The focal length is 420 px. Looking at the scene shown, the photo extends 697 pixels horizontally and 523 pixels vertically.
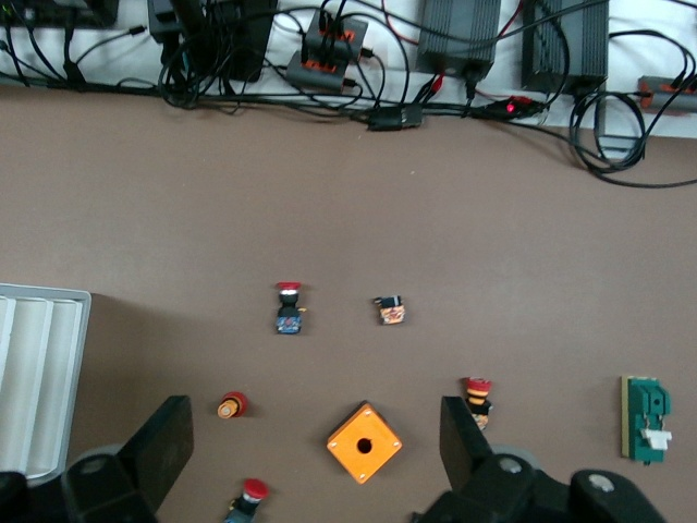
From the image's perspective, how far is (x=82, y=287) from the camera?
662mm

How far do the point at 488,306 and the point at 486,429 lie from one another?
189 mm

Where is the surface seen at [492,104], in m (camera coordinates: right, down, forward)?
(0.231, -0.266, 0.687)

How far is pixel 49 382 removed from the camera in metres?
0.593

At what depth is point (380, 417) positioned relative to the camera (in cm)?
59.5

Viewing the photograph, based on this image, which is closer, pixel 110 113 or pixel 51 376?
pixel 51 376

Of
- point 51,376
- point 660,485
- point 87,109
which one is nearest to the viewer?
point 51,376

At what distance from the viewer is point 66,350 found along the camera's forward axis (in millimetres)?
620

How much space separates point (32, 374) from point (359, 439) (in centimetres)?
44.9

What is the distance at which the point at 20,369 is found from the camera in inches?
21.29

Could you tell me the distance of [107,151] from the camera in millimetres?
687

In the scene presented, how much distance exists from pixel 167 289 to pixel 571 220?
25.89 inches

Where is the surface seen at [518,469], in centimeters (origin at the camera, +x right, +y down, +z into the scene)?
(4.1, 5.0, 10.4)

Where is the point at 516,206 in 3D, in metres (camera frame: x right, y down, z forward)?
(0.268, -0.097, 0.684)

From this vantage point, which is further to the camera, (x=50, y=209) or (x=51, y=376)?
(x=50, y=209)

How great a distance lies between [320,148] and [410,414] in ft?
1.459

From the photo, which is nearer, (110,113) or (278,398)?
(278,398)

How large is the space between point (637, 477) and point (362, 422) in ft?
1.438

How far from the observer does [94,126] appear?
2.268 ft

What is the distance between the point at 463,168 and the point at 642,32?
397 mm

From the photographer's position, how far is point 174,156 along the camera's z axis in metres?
0.687

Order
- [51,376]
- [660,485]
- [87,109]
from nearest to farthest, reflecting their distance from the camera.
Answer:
[51,376]
[660,485]
[87,109]

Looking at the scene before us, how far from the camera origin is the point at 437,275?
671 mm
